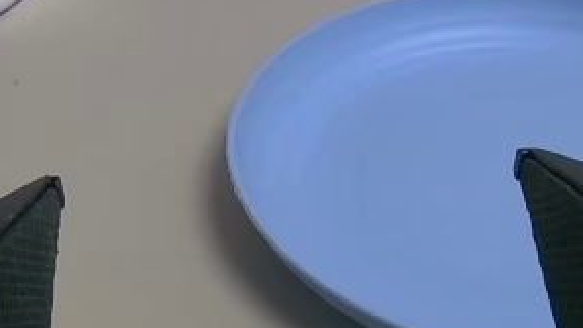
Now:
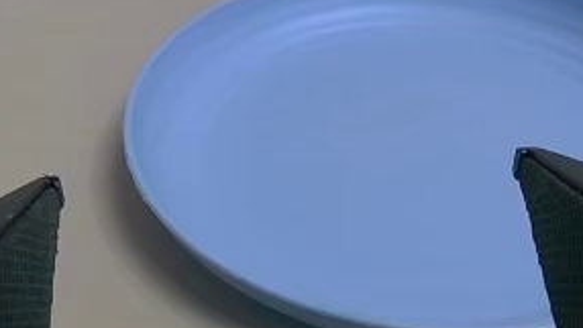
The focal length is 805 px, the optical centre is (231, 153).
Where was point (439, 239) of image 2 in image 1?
hidden
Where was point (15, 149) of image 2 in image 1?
[109, 176]
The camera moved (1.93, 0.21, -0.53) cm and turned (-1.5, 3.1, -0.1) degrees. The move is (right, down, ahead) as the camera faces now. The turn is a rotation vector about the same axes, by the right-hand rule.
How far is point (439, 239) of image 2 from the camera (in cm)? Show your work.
Same point in image 1: hidden, so can't triangulate
Depth by eye ≈ 23.1 cm
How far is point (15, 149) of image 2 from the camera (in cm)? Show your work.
Same point in image 1: (109, 176)
Lens distortion: small
Without the rotation = (109, 176) rotated by (1.5, -3.1, 0.1) degrees = (64, 155)
Shift in x = 64 − 15 = 49 px
Pixels from centre = 64 − 231 = -167 px
Depth = (focal length × move right − pixels from centre × move ahead) / shift = (805 × 1.93 − (-167) × (-0.53)) / 49 = (1553.65 − 88.51) / 49 = 1465.14 / 49 = 29.9 cm
